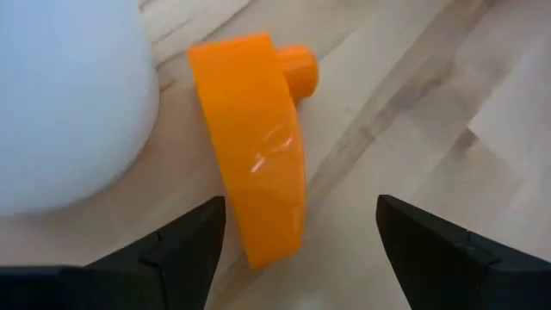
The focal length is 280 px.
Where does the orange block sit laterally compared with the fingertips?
1.9 cm left

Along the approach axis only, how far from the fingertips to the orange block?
About 0.9 cm

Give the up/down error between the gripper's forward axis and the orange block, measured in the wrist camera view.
2.5 cm up

